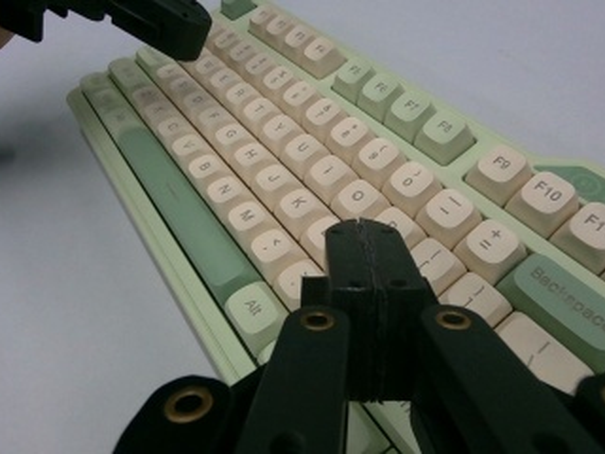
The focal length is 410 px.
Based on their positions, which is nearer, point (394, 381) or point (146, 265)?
point (394, 381)

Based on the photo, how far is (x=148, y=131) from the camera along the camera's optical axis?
214 millimetres

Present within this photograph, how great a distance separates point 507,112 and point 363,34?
12.1 centimetres

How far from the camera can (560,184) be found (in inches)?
5.30

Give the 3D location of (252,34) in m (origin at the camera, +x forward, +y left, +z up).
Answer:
(0.250, 0.030, 0.117)

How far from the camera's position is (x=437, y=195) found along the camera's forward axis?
14.7 cm

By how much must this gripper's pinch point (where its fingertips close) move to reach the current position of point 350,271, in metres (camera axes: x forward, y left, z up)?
(-0.032, 0.005, -0.002)

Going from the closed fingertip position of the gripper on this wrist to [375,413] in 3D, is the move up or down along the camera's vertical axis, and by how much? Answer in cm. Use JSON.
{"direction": "down", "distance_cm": 4.3}

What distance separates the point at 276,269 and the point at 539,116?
6.45 inches

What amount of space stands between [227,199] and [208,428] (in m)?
0.12

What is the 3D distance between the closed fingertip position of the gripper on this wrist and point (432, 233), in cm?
4.6

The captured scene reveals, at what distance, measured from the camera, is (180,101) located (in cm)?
22.1

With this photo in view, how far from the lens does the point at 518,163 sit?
143 mm

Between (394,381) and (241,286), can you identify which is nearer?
(394,381)

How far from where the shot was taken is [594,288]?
0.400 ft

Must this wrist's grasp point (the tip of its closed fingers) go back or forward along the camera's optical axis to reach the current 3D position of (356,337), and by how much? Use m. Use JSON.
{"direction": "back", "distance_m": 0.037}

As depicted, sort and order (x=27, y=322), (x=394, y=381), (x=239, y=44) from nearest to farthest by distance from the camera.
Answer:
(x=394, y=381) → (x=27, y=322) → (x=239, y=44)

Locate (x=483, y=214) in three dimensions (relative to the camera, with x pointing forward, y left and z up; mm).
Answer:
(146, -65, 4)

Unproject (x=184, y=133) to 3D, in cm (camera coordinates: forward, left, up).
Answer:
(20.4, 5.7, 4.6)

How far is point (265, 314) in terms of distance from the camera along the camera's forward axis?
13.9cm

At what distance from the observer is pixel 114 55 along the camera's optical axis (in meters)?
0.33

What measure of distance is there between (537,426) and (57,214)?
244mm

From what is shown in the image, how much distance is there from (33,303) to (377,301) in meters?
0.18

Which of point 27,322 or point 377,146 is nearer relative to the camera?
point 377,146

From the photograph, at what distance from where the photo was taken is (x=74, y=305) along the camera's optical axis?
0.622ft

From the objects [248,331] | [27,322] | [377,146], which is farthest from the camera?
[27,322]

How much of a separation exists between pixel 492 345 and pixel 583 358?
7.3 centimetres
